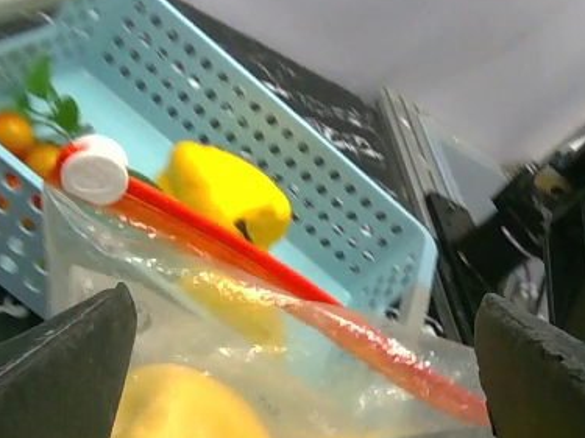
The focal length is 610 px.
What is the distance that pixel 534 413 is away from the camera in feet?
0.350

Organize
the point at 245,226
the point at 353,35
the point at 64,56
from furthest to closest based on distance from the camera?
the point at 353,35 → the point at 64,56 → the point at 245,226

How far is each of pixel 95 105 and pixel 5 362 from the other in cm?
36.9

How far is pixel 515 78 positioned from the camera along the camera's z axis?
821mm

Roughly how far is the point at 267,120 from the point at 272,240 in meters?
0.101

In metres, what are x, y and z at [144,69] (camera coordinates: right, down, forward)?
(-0.107, -0.108, 0.444)

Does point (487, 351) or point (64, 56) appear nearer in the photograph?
point (487, 351)

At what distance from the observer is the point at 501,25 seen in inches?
29.92

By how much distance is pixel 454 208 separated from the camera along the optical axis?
0.690 m

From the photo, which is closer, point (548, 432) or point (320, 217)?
point (548, 432)

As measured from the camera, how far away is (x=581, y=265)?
23.9 centimetres

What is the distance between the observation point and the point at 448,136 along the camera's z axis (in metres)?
0.861

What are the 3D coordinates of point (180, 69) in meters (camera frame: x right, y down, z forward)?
(-0.080, -0.107, 0.442)

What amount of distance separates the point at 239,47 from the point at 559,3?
15.97 inches

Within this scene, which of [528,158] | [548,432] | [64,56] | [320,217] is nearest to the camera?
[548,432]

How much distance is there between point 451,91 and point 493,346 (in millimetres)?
744

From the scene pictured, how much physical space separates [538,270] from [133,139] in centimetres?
46.4

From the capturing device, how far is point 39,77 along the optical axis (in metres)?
0.369

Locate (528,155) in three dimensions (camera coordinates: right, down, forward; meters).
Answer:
(0.362, -0.098, 0.930)

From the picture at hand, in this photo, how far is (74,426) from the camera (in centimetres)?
11.3

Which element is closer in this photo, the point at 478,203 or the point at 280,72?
the point at 280,72

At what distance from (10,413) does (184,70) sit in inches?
14.75

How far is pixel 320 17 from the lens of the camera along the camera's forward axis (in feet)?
2.373
